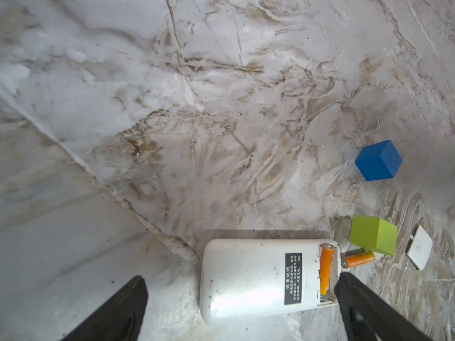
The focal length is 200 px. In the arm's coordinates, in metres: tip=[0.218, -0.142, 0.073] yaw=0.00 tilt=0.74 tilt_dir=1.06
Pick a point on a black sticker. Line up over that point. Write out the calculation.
Black sticker: at (294, 259)
Spot straight below the gripper: (209, 263)
Error right in the image: about 0.072 m
Error up in the image: about -0.004 m
Image right, in the arm's axes = (cos(yaw), sin(yaw)) = (cos(0.00), sin(0.00)) = (1.000, 0.000)
Image up, in the arm's axes = (-sin(yaw), cos(yaw)) = (0.000, 1.000)
Move = error right * image right + error up * image up = 0.072 * (1.000, 0.000) + (-0.004) * (0.000, 1.000) = (0.072, -0.004) m
Target = tip + move = (0.218, -0.142) + (0.072, -0.004) = (0.290, -0.146) m
Length of the move = sqrt(0.072^2 + (-0.004)^2) = 0.072 m
Lined up to begin with (within 0.02 m)? 0.072 >= 0.02, so no
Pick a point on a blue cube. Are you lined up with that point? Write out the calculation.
Blue cube: at (379, 160)
Spot straight below the gripper: (209, 263)
Error right in the image: about 0.182 m
Error up in the image: about 0.084 m
Image right, in the arm's axes = (cos(yaw), sin(yaw)) = (cos(0.00), sin(0.00)) = (1.000, 0.000)
Image up, in the arm's axes = (-sin(yaw), cos(yaw)) = (0.000, 1.000)
Move = error right * image right + error up * image up = 0.182 * (1.000, 0.000) + 0.084 * (0.000, 1.000) = (0.182, 0.084) m
Target = tip + move = (0.218, -0.142) + (0.182, 0.084) = (0.400, -0.058) m
Length of the move = sqrt(0.182^2 + 0.084^2) = 0.200 m
Lined up (within 0.02 m)? 0.200 >= 0.02, so no
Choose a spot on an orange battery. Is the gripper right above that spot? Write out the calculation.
Orange battery: at (327, 255)
Spot straight below the gripper: (209, 263)
Error right in the image: about 0.106 m
Error up in the image: about -0.003 m
Image right, in the arm's axes = (cos(yaw), sin(yaw)) = (cos(0.00), sin(0.00)) = (1.000, 0.000)
Image up, in the arm's axes = (-sin(yaw), cos(yaw)) = (0.000, 1.000)
Move = error right * image right + error up * image up = 0.106 * (1.000, 0.000) + (-0.003) * (0.000, 1.000) = (0.106, -0.003) m
Target = tip + move = (0.218, -0.142) + (0.106, -0.003) = (0.324, -0.145) m
Length of the move = sqrt(0.106^2 + (-0.003)^2) = 0.106 m
Lined up (within 0.02 m)? 0.106 >= 0.02, so no
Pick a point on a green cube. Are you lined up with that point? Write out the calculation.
Green cube: at (373, 235)
Spot straight below the gripper: (209, 263)
Error right in the image: about 0.165 m
Error up in the image: about 0.011 m
Image right, in the arm's axes = (cos(yaw), sin(yaw)) = (cos(0.00), sin(0.00)) = (1.000, 0.000)
Image up, in the arm's axes = (-sin(yaw), cos(yaw)) = (0.000, 1.000)
Move = error right * image right + error up * image up = 0.165 * (1.000, 0.000) + 0.011 * (0.000, 1.000) = (0.165, 0.011) m
Target = tip + move = (0.218, -0.142) + (0.165, 0.011) = (0.383, -0.131) m
Length of the move = sqrt(0.165^2 + 0.011^2) = 0.165 m
Lined up (within 0.02 m)? 0.165 >= 0.02, so no
